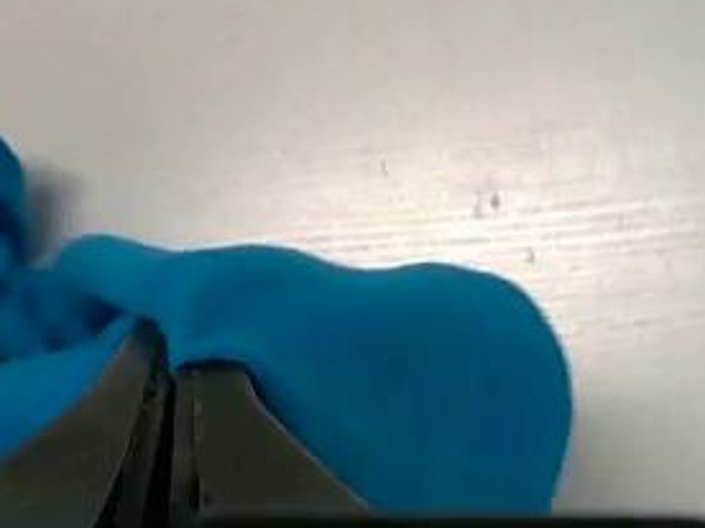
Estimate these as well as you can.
From where this photo was taken, how far away is the surface at 540,284?
A. 598 millimeters B. 1817 millimeters C. 1042 millimeters D. 343 millimeters
D. 343 millimeters
What's the as-the-crow-flies distance from the surface at 34,233 to the surface at 568,269?
A. 203 millimeters B. 976 millimeters C. 445 millimeters
A. 203 millimeters
What's the length of the vector from the surface at 157,373 to the surface at 540,284?
A. 519 millimeters B. 244 millimeters
B. 244 millimeters
